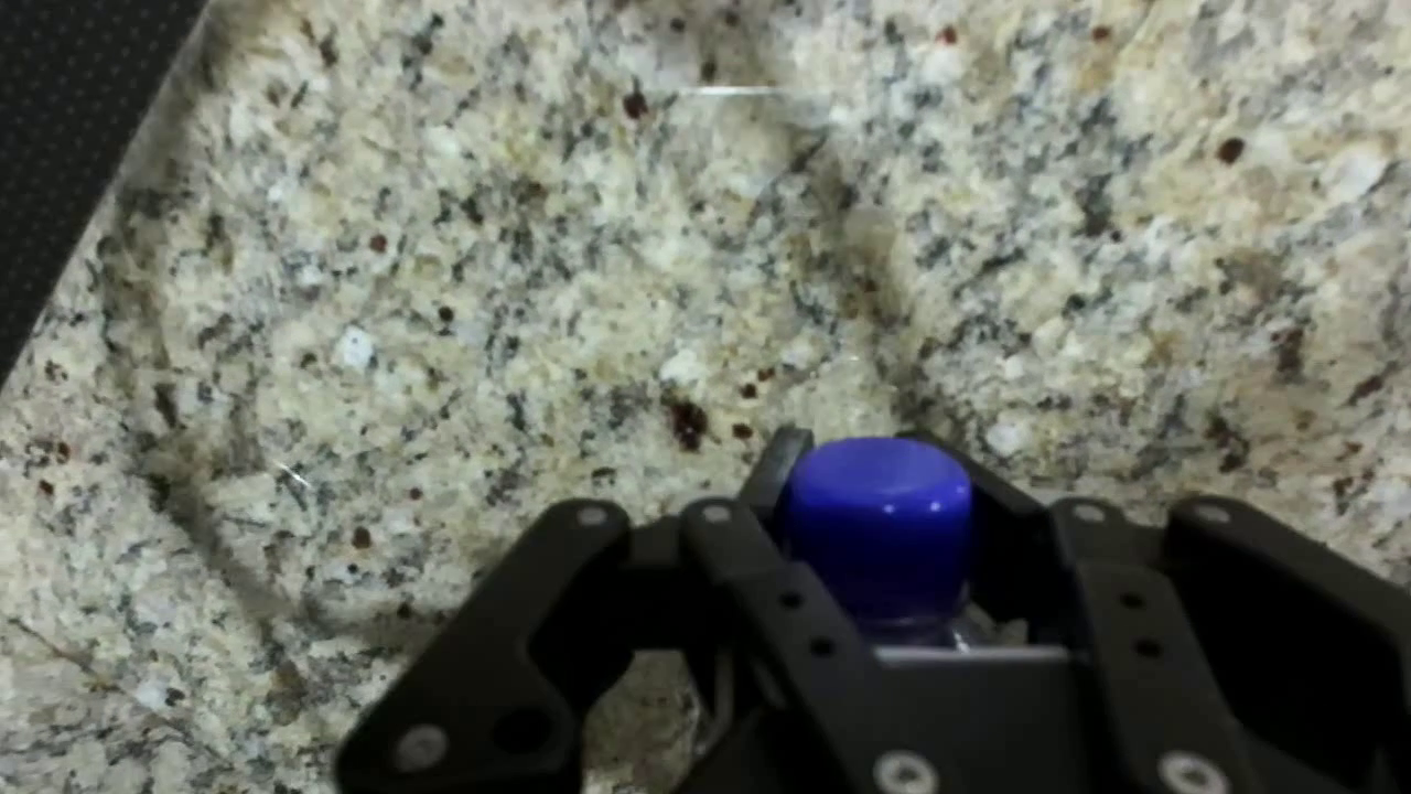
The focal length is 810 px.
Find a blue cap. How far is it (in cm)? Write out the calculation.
Location: (874, 525)
Edge pixels: (779, 530), (969, 530)
Apparent size = 969 - 779 = 190 px
Actual size ≈ 2.9 cm
Depth = focal length * actual size / apparent size = 810 * 2.9 / 190 = 12.4 cm
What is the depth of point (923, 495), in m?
0.126
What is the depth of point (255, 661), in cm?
20.3
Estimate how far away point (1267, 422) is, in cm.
16.9
